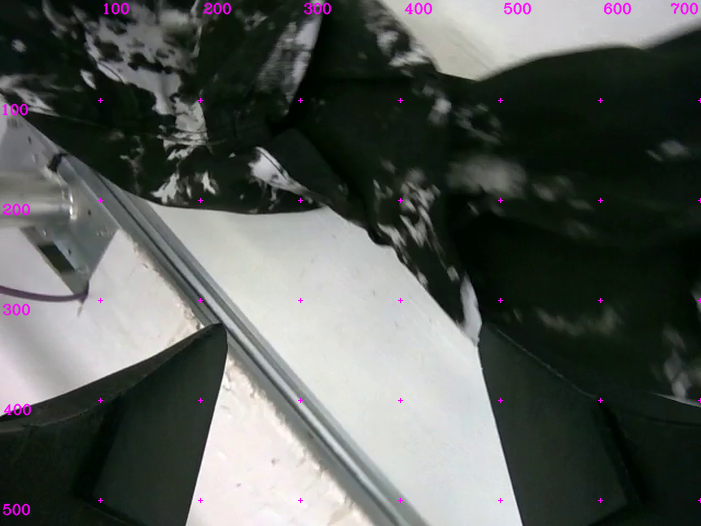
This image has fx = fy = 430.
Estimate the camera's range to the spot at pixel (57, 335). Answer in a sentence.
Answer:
Its depth is about 52.6 centimetres.
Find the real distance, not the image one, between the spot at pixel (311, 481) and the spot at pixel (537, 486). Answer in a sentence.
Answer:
The distance is about 34.2 centimetres.
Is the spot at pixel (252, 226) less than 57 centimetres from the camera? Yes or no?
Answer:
yes
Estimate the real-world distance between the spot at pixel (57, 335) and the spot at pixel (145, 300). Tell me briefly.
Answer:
17.0 centimetres
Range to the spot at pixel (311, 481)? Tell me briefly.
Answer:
Maybe 39.8 centimetres.
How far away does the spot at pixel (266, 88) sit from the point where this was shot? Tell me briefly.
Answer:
Approximately 27.8 centimetres.
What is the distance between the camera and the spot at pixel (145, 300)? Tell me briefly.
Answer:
Roughly 45.3 centimetres from the viewpoint.
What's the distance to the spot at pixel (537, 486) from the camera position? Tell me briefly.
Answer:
Estimated at 10.2 centimetres.
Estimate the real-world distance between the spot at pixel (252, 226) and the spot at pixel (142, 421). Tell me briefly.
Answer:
Close to 30.9 centimetres.
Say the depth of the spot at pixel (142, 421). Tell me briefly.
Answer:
About 9.0 centimetres.
